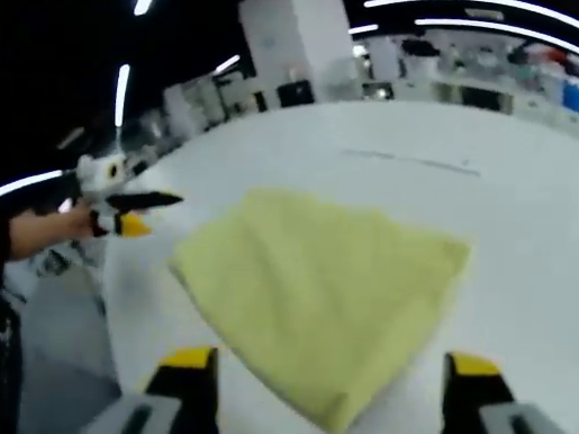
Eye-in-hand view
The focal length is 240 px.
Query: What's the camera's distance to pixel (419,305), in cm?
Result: 15.8 centimeters
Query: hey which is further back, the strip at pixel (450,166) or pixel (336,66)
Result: pixel (336,66)
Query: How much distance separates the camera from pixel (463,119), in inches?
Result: 20.7 inches
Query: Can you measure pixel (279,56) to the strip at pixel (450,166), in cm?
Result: 285.7 centimeters
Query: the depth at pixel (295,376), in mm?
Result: 150 millimeters
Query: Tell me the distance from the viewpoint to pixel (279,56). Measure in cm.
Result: 242.1 centimeters
